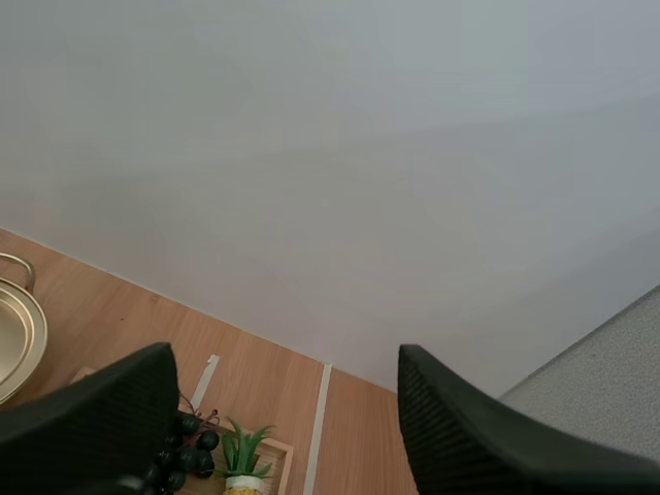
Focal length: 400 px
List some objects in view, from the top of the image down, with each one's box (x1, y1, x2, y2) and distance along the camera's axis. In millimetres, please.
1. gold metal pot: [0, 253, 47, 403]; 400 mm
2. dark grape bunch: [143, 410, 220, 495]; 390 mm

